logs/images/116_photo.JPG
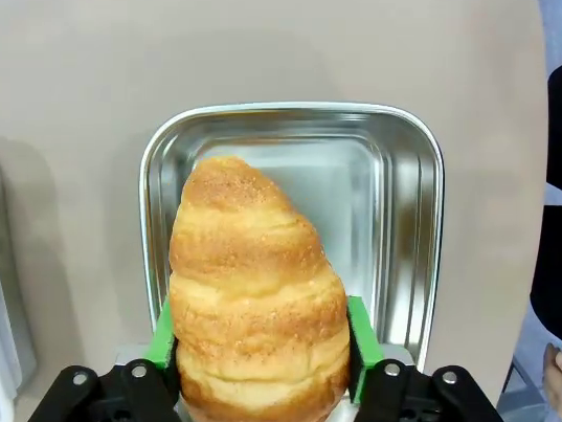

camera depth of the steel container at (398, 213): 192 millimetres.
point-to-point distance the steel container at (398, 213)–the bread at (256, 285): 116 millimetres.
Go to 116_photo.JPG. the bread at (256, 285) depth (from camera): 100 millimetres.
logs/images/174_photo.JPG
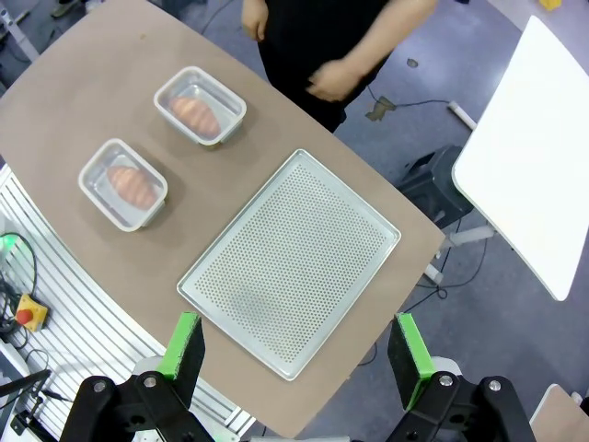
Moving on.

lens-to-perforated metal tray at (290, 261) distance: 690 millimetres.
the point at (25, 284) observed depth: 705 millimetres.
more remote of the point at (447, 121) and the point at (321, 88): The point at (447, 121).
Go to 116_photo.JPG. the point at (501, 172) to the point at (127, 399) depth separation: 123 millimetres.
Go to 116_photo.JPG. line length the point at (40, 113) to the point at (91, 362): 167 millimetres.
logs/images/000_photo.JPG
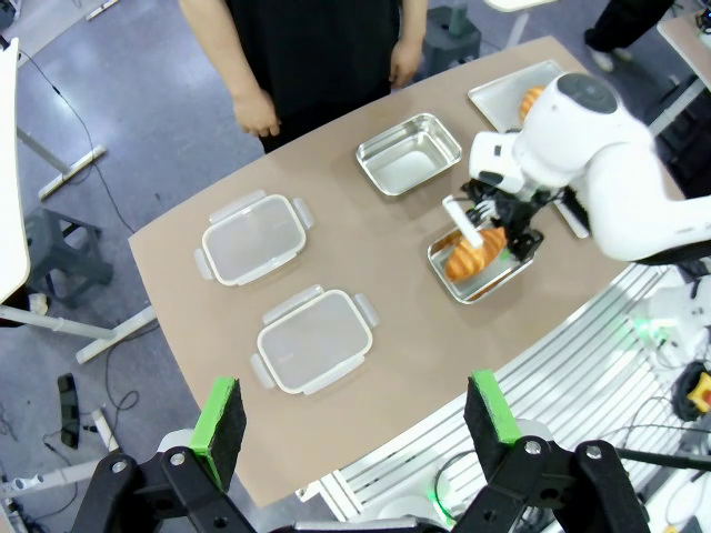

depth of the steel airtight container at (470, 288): 719 millimetres.
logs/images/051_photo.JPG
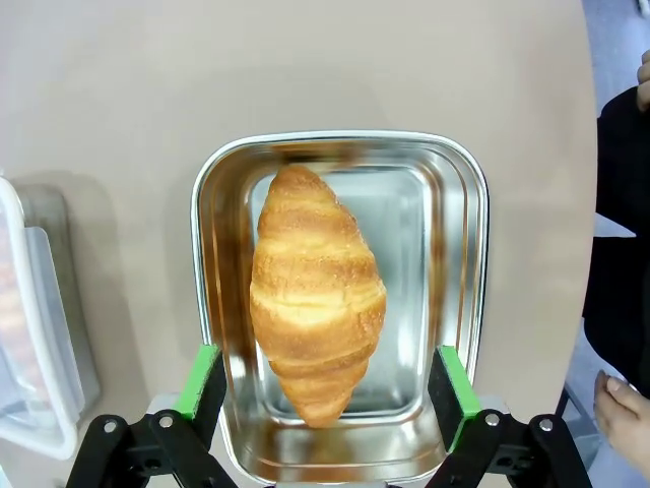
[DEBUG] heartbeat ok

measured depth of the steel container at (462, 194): 162 millimetres.
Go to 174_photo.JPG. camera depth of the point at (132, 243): 648 millimetres.
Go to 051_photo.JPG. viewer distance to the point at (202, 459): 77 millimetres.
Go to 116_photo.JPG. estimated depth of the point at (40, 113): 191 millimetres.
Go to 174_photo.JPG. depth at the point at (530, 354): 1716 millimetres.
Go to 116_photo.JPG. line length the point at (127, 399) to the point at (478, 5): 263 millimetres.
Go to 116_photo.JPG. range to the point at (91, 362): 221 millimetres.
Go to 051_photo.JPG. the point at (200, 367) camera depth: 116 millimetres.
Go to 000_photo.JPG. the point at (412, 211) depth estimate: 762 millimetres.
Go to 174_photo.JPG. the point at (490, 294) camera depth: 1725 millimetres.
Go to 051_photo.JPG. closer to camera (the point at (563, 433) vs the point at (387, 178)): The point at (563, 433).
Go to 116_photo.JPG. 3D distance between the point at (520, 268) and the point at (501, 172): 69 millimetres.
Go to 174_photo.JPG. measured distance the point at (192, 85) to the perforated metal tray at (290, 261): 470 millimetres.
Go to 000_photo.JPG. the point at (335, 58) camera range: 756 millimetres.
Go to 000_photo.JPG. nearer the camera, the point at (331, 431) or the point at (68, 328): The point at (331, 431).
